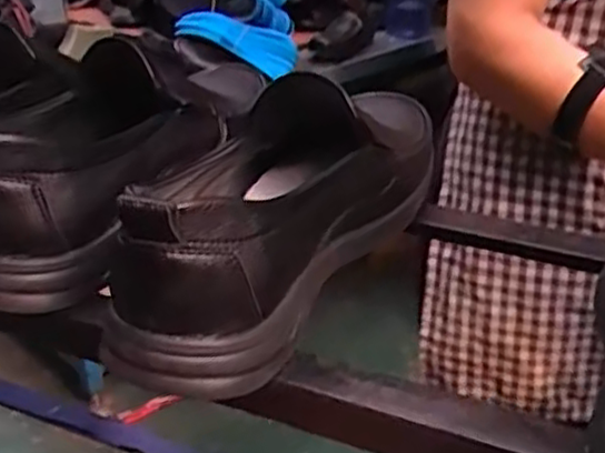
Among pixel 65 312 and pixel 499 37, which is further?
pixel 499 37

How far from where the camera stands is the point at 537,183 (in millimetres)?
720

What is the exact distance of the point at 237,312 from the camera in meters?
0.322

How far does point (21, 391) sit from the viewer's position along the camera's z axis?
77.9cm

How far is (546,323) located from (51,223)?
20.57 inches

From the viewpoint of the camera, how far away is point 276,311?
1.133 feet

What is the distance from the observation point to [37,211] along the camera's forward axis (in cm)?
38.1

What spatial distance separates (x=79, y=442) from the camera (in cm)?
158.5

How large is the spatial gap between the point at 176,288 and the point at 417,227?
0.717ft

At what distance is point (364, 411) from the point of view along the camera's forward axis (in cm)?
33.1

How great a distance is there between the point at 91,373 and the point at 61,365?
0.074 metres

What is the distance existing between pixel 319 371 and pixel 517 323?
18.16 inches

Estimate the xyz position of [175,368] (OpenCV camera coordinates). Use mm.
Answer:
(-53, 59, 319)

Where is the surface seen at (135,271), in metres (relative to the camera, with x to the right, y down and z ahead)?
(-0.069, 0.019, 0.313)

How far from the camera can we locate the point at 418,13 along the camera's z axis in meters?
1.987

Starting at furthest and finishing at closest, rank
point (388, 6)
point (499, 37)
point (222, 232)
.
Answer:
point (388, 6) → point (499, 37) → point (222, 232)

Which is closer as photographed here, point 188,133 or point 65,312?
point 65,312

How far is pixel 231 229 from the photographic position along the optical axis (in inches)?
12.47

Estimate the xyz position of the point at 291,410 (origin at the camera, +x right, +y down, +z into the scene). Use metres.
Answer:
(-0.005, 0.083, 0.344)

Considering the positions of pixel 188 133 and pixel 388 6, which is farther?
pixel 388 6

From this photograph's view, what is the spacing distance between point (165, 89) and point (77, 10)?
1567 millimetres

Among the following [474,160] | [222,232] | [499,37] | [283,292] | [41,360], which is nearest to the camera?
[222,232]

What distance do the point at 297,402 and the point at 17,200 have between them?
167 mm
